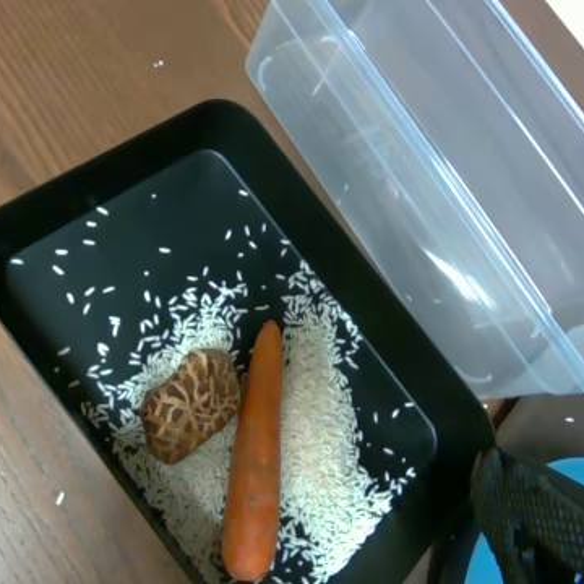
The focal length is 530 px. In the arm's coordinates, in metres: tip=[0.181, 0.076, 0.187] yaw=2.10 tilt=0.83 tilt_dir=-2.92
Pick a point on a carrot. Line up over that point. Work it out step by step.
Carrot: pixel (253, 485)
Spot straight below the gripper: (104, 470)
Offset right in the picture ≈ 0.073 m
Offset up in the picture ≈ -0.006 m
Picture right, in the arm's axes = (cos(yaw), sin(yaw)) = (cos(2.10), sin(2.10)) = (-0.505, 0.863)
Picture up, in the arm's axes = (-sin(yaw), cos(yaw)) = (-0.863, -0.505)
Move = offset right × picture right + offset up × picture up = 0.073 × (-0.505, 0.863) + (-0.006) × (-0.863, -0.505) = (-0.032, 0.066) m
Goal = tip + move = (0.181, 0.076) + (-0.032, 0.066) = (0.149, 0.142) m
Length of the move = √((-0.032)² + 0.066²) = 0.073 m
Lined up already (within 0.02 m)? 0.073 ≥ 0.02, so no
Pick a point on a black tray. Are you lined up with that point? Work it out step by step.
Black tray: pixel (208, 154)
Spot straight below the gripper: (104, 470)
Offset right in the picture ≈ 0.050 m
Offset up in the picture ≈ 0.198 m
Picture right, in the arm's axes = (cos(yaw), sin(yaw)) = (cos(2.10), sin(2.10)) = (-0.505, 0.863)
Picture up, in the arm's axes = (-sin(yaw), cos(yaw)) = (-0.863, -0.505)
Move = offset right × picture right + offset up × picture up = 0.050 × (-0.505, 0.863) + 0.198 × (-0.863, -0.505) = (-0.196, -0.057) m
Goal = tip + move = (0.181, 0.076) + (-0.196, -0.057) = (-0.015, 0.019) m
Length of the move = √((-0.196)² + (-0.057)²) = 0.204 m
Lined up (within 0.02 m)? 0.204 ≥ 0.02, so no
